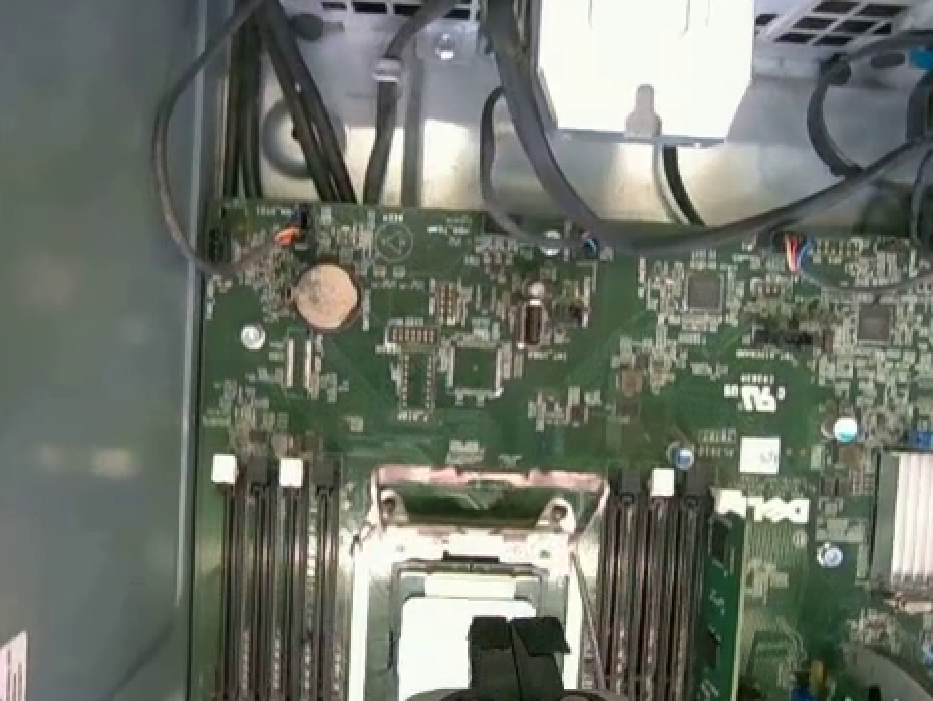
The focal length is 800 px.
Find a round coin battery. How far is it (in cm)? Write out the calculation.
Position in the image: (322, 294)
Edges: (302, 273), (349, 320)
Span in the image = sqrt((349 - 302)**2 + (320 - 273)**2) = 66 px
Actual span ~ 2.1 cm
Depth = focal length * actual span / span in the image = 800 * 2.1 / 66 = 25.5 cm
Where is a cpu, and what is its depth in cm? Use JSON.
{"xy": [438, 627], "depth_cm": 25.8}
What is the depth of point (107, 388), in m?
0.195
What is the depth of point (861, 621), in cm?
27.2
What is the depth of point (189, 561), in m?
0.261
